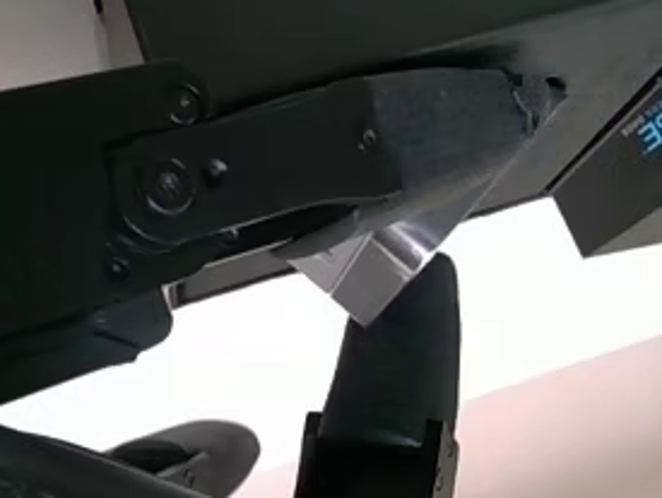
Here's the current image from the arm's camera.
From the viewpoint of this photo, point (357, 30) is 10.7cm away.
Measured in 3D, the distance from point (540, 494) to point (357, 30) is 67.7cm.
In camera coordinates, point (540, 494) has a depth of 73.2cm.
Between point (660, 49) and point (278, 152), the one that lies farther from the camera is point (660, 49).
